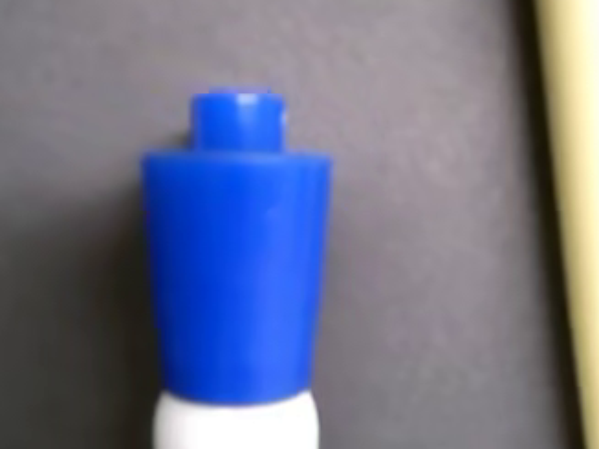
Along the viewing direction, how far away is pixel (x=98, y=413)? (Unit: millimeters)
72

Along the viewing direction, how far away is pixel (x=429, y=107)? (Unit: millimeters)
70

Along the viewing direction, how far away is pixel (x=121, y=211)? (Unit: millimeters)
69

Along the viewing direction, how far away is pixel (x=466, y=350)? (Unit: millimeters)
73

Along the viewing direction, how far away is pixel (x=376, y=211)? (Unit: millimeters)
71

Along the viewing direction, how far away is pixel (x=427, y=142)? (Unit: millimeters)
70

